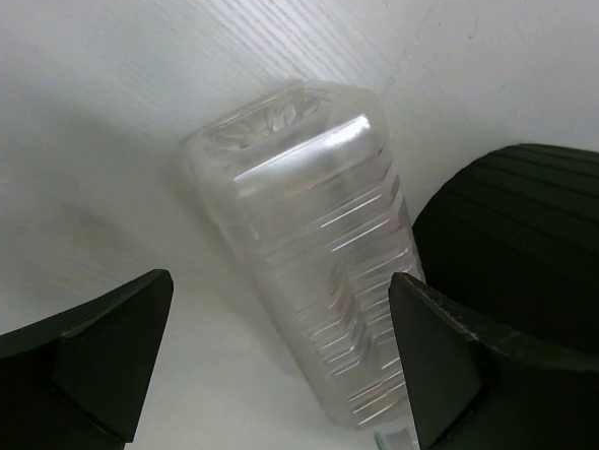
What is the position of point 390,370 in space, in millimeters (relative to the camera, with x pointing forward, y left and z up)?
(216, -50, -80)

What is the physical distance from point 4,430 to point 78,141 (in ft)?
0.509

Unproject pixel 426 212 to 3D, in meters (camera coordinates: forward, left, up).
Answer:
(0.276, -0.088, 0.008)

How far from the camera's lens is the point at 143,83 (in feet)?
0.621

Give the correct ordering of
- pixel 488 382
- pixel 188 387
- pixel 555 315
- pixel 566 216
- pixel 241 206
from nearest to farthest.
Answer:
1. pixel 488 382
2. pixel 241 206
3. pixel 555 315
4. pixel 566 216
5. pixel 188 387

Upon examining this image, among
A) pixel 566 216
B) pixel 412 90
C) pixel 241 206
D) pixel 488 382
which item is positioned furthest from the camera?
pixel 412 90

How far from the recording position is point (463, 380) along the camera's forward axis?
8.4 centimetres

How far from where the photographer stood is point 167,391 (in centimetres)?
26.4

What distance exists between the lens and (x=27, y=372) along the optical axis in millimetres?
70

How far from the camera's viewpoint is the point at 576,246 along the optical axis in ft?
0.602

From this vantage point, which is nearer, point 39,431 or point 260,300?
point 39,431

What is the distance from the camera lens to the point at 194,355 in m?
0.260

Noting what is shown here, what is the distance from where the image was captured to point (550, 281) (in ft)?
0.601

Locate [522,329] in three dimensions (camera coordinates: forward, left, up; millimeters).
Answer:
(187, -105, -49)

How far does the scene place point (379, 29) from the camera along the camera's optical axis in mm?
218

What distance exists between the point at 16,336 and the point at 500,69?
0.281 metres

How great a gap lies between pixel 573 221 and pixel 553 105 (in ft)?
0.417

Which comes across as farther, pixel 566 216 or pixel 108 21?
pixel 566 216

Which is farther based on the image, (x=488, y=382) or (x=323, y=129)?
(x=323, y=129)

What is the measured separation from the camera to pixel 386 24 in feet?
0.716

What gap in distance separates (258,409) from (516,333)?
25.5cm

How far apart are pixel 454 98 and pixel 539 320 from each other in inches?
5.57

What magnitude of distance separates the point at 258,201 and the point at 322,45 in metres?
0.108
